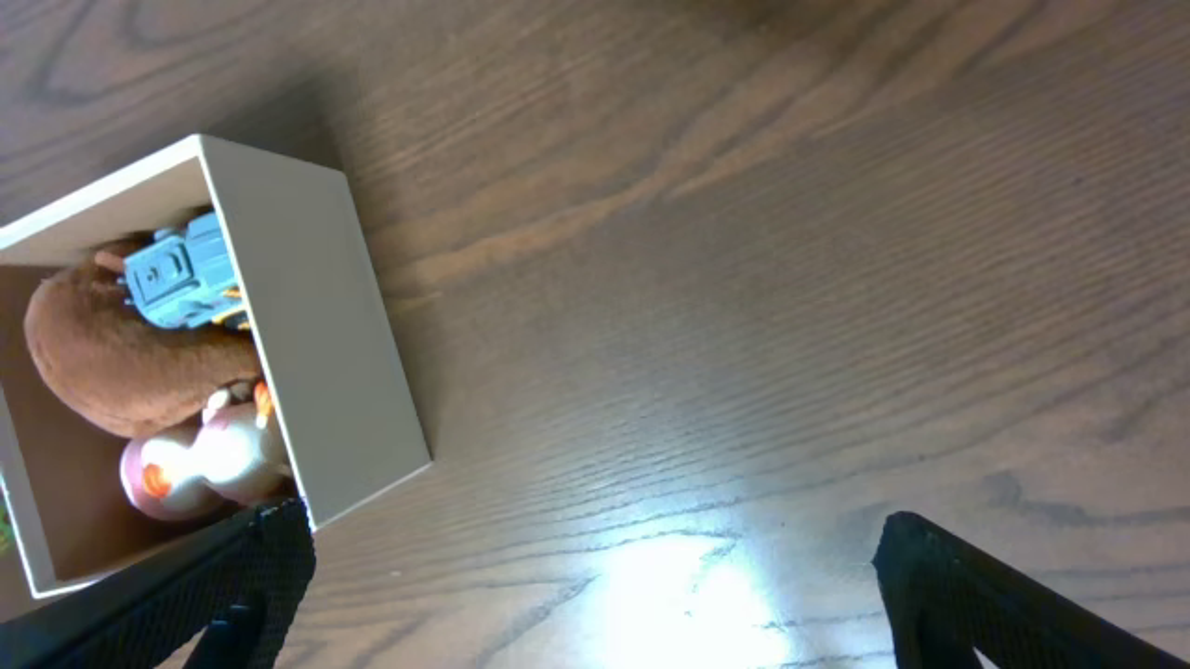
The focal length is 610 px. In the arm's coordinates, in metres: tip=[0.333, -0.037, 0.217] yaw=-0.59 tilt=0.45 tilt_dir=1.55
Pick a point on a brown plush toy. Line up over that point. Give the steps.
Brown plush toy: at (134, 372)
Spot straight below the gripper: (703, 377)
Offset right in the picture ≈ -0.292 m
Offset up in the picture ≈ 0.002 m
Picture right, in the arm's axes = (cos(yaw), sin(yaw)) = (cos(-0.59), sin(-0.59)) = (0.831, -0.556)
Picture up, in the arm's axes = (-sin(yaw), cos(yaw)) = (0.556, 0.831)
Move = offset right × picture right + offset up × picture up = -0.292 × (0.831, -0.556) + 0.002 × (0.556, 0.831) = (-0.242, 0.164) m
Goal = tip + move = (0.333, -0.037) + (-0.242, 0.164) = (0.091, 0.127) m
Distance to move = √((-0.242)² + 0.164²) = 0.292 m
Lined up before the move (within 0.02 m)? 0.292 ≥ 0.02, so no
